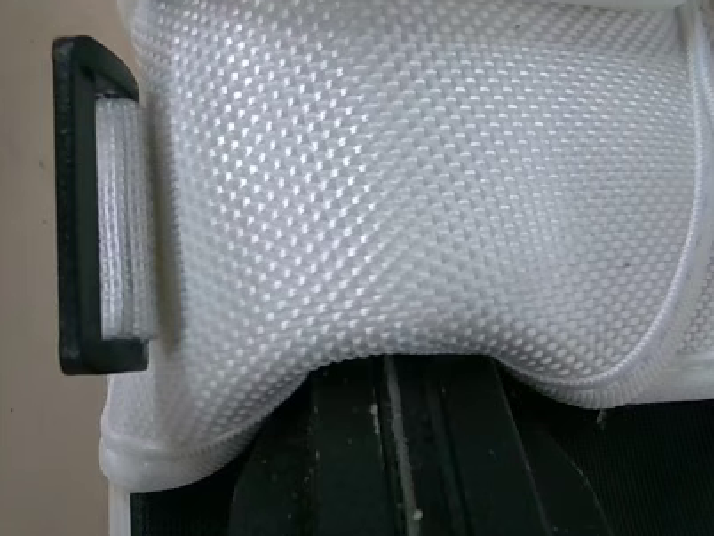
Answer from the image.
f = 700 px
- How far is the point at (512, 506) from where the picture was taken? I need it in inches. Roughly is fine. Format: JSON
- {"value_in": 2}
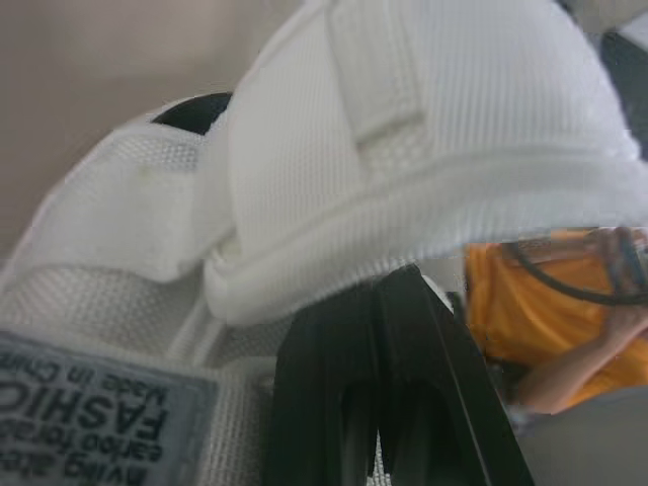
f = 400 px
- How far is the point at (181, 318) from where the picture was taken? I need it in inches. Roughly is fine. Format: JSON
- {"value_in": 3}
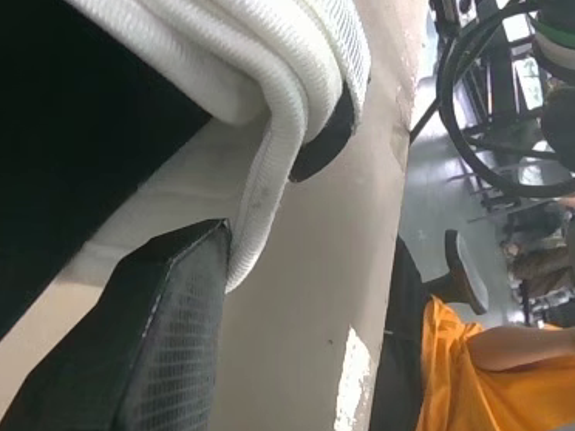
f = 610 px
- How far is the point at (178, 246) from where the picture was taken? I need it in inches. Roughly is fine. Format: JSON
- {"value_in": 3}
